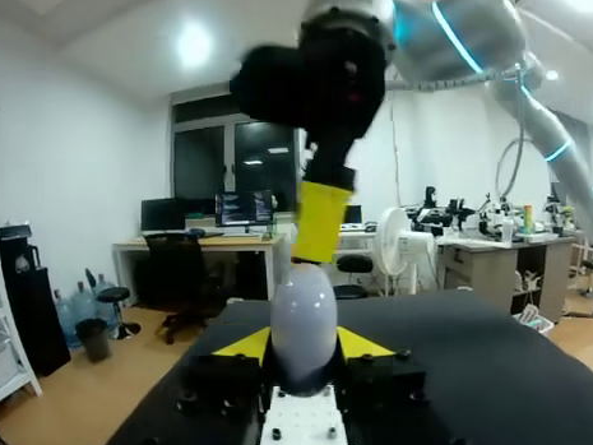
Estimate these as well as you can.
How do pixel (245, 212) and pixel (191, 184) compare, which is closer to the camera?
Pixel (245, 212).
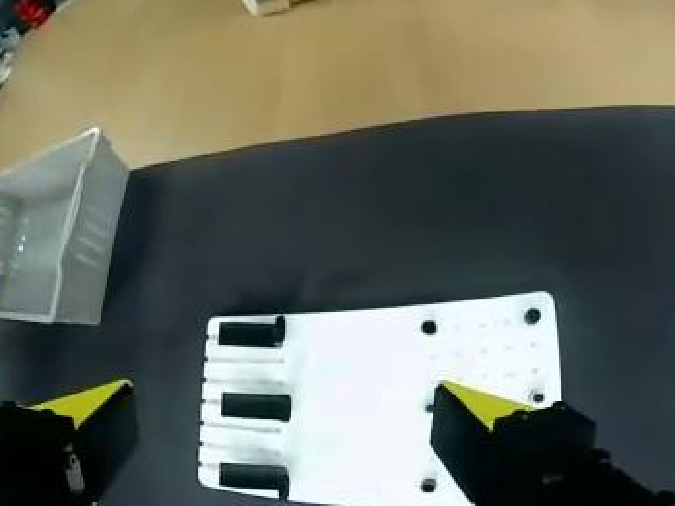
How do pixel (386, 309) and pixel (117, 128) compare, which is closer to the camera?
Pixel (386, 309).
